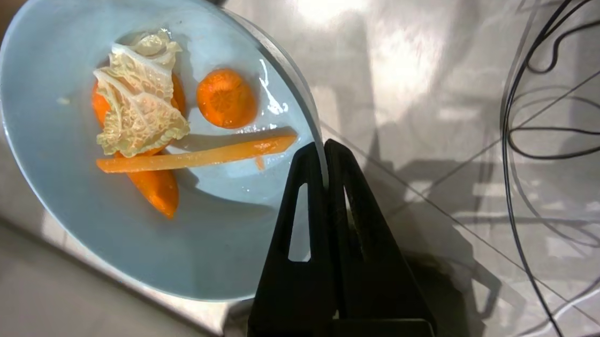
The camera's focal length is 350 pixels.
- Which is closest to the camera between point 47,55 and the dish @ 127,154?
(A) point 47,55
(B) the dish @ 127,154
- A
